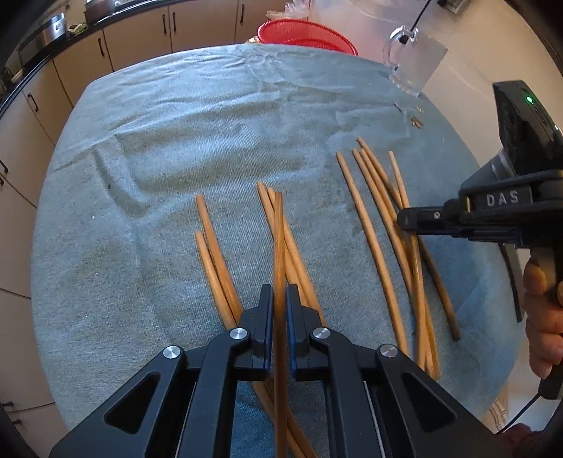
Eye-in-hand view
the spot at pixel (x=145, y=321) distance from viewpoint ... 4.5 inches.
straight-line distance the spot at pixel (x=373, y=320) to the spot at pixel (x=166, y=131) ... 9.7 inches.
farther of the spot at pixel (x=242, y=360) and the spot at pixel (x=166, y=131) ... The spot at pixel (x=166, y=131).
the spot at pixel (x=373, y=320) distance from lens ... 5.6 inches.
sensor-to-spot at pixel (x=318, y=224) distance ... 6.4 inches.
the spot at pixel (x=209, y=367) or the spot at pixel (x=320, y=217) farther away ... The spot at pixel (x=320, y=217).
